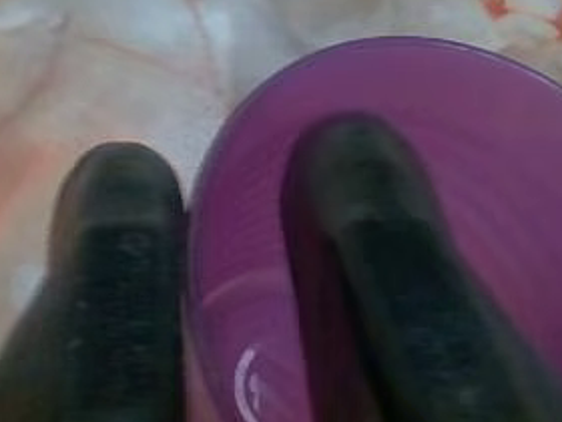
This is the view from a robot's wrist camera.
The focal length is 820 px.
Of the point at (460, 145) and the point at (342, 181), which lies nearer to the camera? Pretty sure it's the point at (342, 181).
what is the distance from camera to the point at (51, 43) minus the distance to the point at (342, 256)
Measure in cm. The point at (51, 43) sits 12.7 centimetres further back.
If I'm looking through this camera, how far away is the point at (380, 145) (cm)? Roughly 10.0 centimetres.
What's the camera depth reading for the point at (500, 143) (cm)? It's roughly 13.5 centimetres from the lens.
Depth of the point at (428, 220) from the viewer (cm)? The camera is 8.4 centimetres from the point at (428, 220).
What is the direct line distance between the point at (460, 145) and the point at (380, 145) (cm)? Roughly 3.8 centimetres.
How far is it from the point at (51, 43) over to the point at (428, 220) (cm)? Somewhere around 15.0 centimetres.
